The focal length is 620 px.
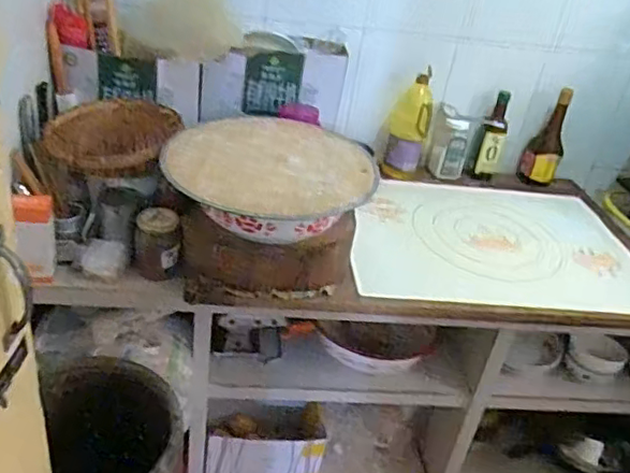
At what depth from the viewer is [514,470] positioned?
6.232ft

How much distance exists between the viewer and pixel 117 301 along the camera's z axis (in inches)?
51.68

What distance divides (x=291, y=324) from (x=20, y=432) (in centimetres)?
95.0

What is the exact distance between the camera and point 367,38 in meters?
1.563

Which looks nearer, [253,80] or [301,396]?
[253,80]

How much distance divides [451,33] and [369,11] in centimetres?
22.7

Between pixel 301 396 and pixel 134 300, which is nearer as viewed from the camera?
pixel 134 300

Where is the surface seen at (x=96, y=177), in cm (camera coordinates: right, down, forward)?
(-43.3, -11.6, 121.2)

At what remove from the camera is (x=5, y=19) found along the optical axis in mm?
1223

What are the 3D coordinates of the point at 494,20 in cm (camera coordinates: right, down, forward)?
(45.4, -54.7, 161.7)

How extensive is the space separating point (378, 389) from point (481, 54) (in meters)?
0.915

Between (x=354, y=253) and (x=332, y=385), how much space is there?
0.515 meters

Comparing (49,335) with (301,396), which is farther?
(301,396)

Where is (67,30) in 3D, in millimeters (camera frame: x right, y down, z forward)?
(-552, -458, 1361)

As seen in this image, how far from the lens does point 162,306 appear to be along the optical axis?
1.370m

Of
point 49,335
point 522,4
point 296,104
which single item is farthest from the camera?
point 522,4

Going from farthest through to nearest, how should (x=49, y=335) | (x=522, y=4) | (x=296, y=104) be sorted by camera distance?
(x=522, y=4), (x=296, y=104), (x=49, y=335)

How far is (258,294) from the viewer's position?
3.923 feet

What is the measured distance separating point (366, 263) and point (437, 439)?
71.0 centimetres

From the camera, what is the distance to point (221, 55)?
145.4 cm

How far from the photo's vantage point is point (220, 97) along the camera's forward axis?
1.475 metres

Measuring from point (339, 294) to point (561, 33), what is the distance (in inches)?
38.69

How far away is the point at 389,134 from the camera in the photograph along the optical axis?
1.694 metres
